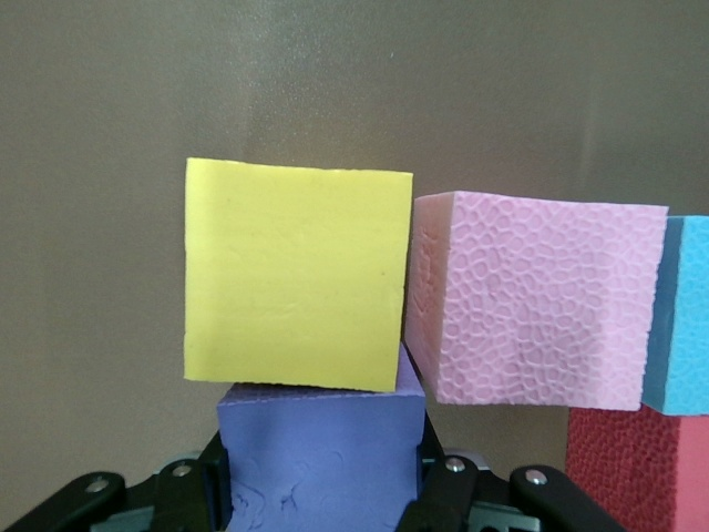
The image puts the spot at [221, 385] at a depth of eighteen centimetres.
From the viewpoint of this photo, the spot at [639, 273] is twelve centimetres away.
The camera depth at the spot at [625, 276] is twelve centimetres.
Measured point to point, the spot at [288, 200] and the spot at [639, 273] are ten centimetres apart.
